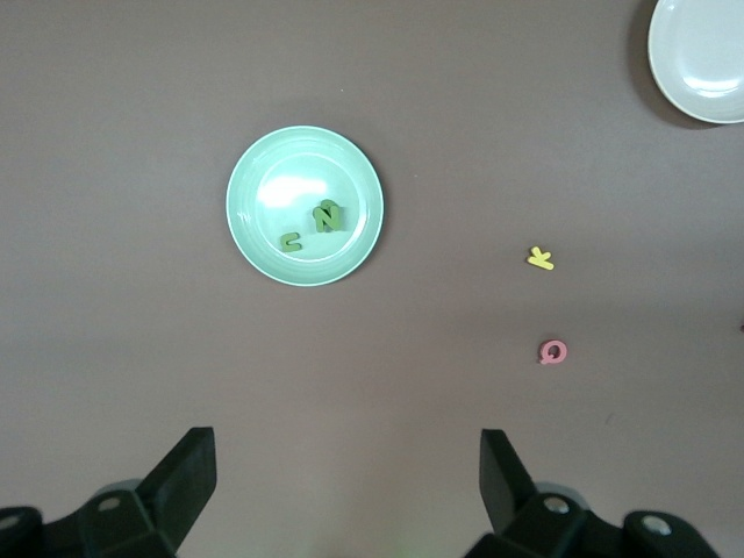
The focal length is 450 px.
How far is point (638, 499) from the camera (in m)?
0.644
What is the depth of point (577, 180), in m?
0.570
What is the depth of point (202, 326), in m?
0.623
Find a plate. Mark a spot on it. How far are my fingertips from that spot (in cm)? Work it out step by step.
Where the fingertips would meet: pixel (347, 454), depth ≈ 16.4 cm
Plate: pixel (306, 208), depth ≈ 58.6 cm
Forward = object depth − fingertip depth = 58.6 − 16.4 = 42.2 cm
Right of the fingertips ≈ -8.0 cm
Down from the fingertips ≈ -16.0 cm
Distance = √(forward² + right² + down²) = √(42.2² + (-8.0)² + (-16.0)²) = 45.8 cm
